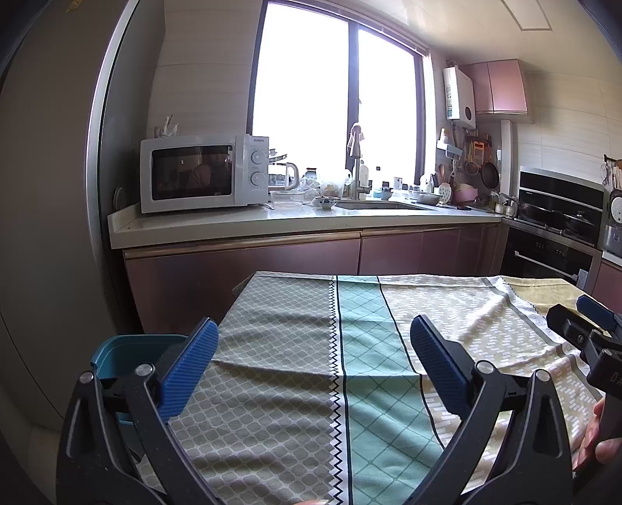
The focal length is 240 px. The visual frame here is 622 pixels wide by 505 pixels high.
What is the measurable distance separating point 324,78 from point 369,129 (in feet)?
1.57

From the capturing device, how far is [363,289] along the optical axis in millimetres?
439

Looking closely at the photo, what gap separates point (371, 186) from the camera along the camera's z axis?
53.62 inches

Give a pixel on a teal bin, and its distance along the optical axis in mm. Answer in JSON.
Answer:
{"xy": [128, 356], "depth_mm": 294}

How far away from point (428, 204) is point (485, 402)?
1613 millimetres

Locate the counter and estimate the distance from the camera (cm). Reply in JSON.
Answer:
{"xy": [233, 225], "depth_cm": 59.1}

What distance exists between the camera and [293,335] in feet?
0.98

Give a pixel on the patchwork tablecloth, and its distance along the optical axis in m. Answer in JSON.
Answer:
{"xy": [362, 350], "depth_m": 0.277}

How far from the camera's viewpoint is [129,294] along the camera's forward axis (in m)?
0.54

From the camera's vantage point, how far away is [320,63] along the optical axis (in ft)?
3.88

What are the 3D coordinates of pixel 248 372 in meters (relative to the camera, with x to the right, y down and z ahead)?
(-0.070, 0.131, 0.228)

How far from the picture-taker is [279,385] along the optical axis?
215 mm

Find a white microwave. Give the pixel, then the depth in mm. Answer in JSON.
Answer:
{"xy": [204, 173], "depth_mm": 685}

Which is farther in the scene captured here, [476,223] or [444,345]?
[476,223]

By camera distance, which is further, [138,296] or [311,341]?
[138,296]

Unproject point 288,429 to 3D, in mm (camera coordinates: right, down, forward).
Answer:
(-22, 155, 164)

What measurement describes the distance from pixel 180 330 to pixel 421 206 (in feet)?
4.47

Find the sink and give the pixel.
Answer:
[383,205]

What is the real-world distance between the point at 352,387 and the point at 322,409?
4.2 centimetres

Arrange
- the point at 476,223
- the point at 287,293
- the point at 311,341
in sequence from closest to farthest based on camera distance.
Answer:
the point at 311,341
the point at 287,293
the point at 476,223

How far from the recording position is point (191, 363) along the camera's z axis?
0.253 feet

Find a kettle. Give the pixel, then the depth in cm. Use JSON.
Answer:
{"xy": [290, 175], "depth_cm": 111.1}

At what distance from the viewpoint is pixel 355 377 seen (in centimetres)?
22.5
